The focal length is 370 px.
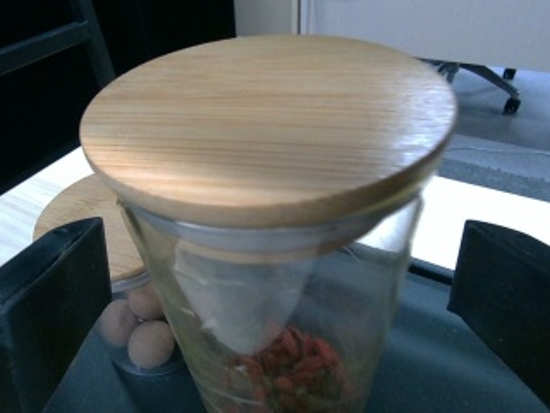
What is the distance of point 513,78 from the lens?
201.4 cm

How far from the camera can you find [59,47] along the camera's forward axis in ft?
0.713

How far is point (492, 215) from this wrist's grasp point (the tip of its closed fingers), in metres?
0.238

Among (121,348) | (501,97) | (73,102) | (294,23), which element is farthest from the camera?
(501,97)

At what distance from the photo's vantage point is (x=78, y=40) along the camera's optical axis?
0.228 meters

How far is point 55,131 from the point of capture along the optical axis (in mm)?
1056

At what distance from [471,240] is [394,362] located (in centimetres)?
12.6

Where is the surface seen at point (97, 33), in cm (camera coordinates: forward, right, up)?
(23.8, -11.8, 11.5)

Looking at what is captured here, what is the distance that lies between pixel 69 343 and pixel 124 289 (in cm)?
6.8

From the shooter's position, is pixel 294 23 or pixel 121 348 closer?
pixel 121 348

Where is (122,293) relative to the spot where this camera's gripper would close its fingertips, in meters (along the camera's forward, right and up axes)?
(0.027, -0.058, -0.027)

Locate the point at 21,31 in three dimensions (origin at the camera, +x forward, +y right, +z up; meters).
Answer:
(0.875, -0.632, 0.436)

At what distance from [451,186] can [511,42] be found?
1.202 m

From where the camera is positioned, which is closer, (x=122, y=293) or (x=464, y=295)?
(x=464, y=295)

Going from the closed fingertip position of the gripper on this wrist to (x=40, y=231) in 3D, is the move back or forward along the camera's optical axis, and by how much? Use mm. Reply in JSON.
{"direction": "forward", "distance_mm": 32}

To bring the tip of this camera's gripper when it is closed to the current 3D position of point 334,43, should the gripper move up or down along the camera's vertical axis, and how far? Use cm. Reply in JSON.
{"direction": "up", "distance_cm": 4.6}

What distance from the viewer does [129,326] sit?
155 mm

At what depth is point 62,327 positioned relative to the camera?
69mm

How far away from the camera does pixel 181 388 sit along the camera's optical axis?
18.4 centimetres

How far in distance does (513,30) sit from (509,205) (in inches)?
47.27

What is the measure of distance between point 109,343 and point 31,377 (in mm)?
122

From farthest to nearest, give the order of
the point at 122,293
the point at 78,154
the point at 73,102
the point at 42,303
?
the point at 73,102 → the point at 78,154 → the point at 122,293 → the point at 42,303

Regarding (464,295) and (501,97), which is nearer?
(464,295)

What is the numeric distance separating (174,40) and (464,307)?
1.286 meters

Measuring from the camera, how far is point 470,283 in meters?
0.091

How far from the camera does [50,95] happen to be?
0.991 meters

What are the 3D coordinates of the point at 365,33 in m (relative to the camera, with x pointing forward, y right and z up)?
(1.429, 0.336, 0.648)
